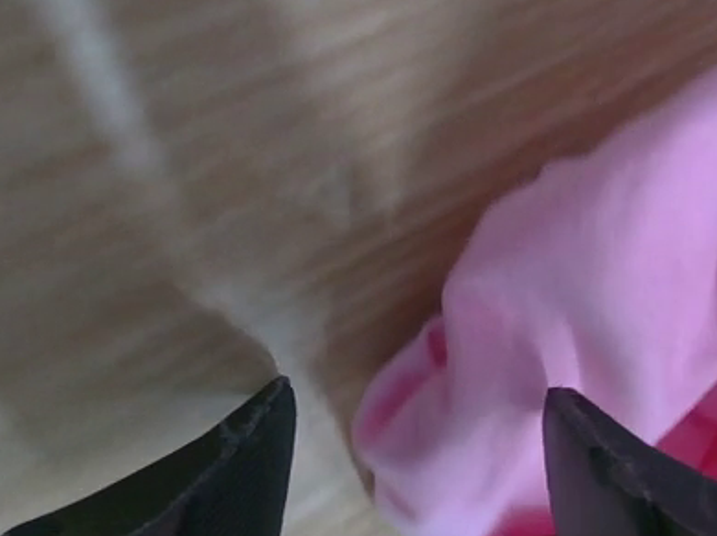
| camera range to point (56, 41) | 4.2 in |
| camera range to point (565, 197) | 5.2 in |
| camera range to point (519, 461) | 6.2 in |
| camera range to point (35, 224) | 4.6 in |
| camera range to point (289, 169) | 5.2 in |
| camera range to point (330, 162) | 5.3 in |
